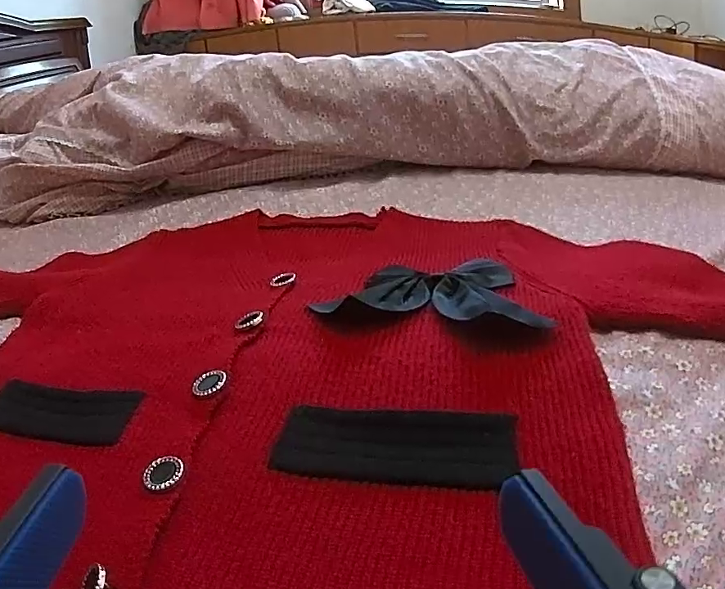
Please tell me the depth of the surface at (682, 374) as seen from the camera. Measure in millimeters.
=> approx. 268 millimeters
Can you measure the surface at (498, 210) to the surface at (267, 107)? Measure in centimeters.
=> approx. 32.5 centimeters
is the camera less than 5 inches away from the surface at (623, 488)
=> no
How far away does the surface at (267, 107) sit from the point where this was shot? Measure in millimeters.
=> approx. 626 millimeters
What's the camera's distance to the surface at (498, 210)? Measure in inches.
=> approx. 21.3 inches
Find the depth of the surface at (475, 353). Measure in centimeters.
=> approx. 29.1 centimeters
